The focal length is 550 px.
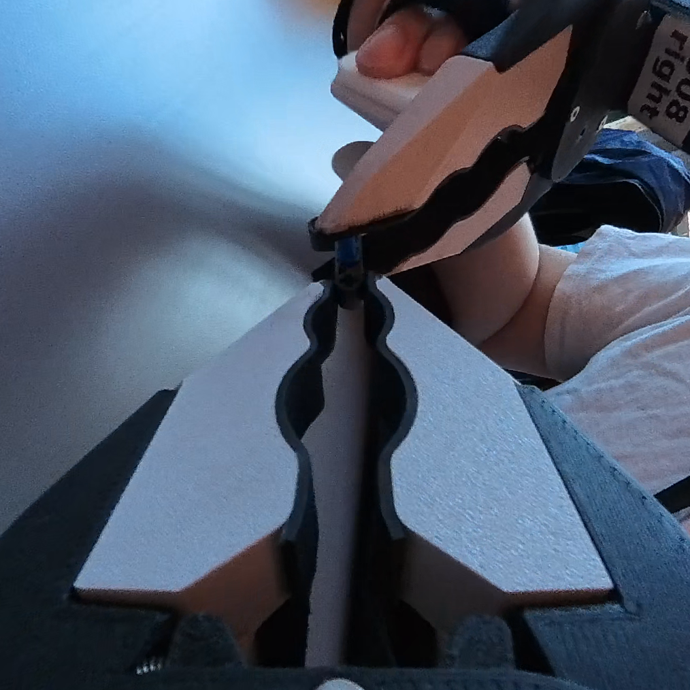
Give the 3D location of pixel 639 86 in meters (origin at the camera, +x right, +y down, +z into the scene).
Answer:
(0.118, -0.103, 0.214)

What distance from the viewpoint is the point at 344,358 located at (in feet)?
0.984

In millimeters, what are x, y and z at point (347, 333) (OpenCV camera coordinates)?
(3, -7, 310)

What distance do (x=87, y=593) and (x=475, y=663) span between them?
4.5 centimetres

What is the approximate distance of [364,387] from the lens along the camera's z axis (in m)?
0.312

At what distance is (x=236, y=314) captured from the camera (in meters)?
0.223

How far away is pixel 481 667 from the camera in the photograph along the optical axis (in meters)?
0.057

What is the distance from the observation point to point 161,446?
8.5 centimetres

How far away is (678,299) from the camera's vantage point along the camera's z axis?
14.53 inches

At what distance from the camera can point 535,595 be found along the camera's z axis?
0.064 metres

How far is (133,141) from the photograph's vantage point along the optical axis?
0.632ft

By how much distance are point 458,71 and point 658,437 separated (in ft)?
0.819

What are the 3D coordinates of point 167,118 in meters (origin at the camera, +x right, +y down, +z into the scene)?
(-0.068, -0.088, 0.212)

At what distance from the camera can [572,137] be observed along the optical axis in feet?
0.679
